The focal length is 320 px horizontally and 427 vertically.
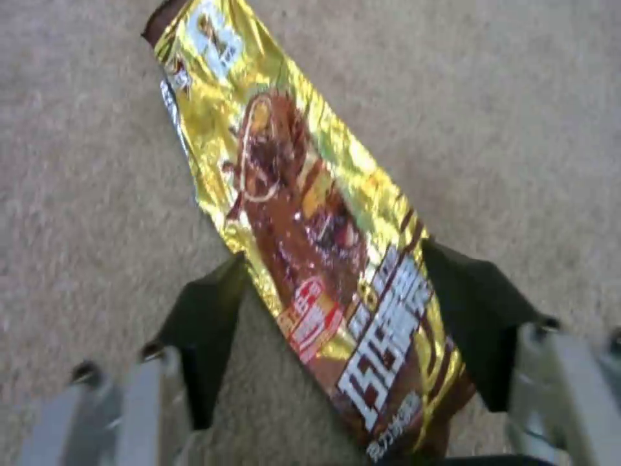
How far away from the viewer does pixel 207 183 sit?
0.450ft

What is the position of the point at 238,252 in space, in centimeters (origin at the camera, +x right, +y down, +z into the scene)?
(-2.6, 0.6, 11.6)

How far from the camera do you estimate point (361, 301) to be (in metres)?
0.12

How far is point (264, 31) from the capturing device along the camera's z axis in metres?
0.14

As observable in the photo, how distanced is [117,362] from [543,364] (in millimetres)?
130

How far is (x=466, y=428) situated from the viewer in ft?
0.43

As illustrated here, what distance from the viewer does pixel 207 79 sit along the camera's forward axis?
145 millimetres

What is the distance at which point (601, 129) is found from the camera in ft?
0.78

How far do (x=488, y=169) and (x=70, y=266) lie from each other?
0.729 feet

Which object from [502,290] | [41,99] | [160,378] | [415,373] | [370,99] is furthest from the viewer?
[370,99]

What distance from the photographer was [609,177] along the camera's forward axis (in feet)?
0.71

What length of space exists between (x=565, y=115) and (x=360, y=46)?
0.16 m

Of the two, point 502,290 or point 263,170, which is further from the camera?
point 263,170

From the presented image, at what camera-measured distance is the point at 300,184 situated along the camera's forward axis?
0.13 m

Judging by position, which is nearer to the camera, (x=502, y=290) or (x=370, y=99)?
(x=502, y=290)

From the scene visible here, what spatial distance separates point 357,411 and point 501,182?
0.15 m

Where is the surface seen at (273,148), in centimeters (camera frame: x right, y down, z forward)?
(-1.5, -2.6, 13.5)
